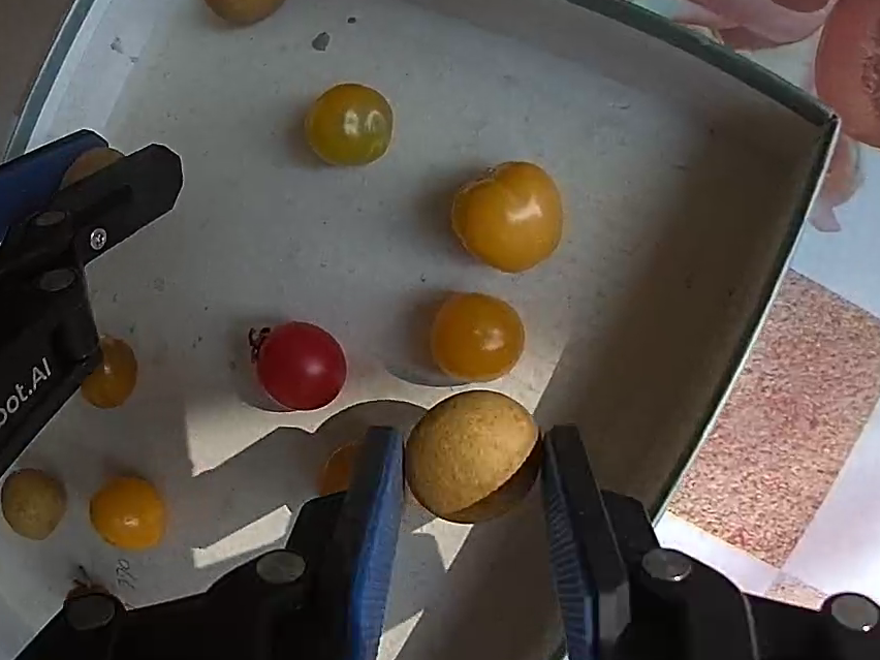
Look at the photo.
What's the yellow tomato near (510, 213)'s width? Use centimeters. 2 centimeters
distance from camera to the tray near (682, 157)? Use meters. 0.14 meters
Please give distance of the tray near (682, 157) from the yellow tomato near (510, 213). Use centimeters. 5 centimeters
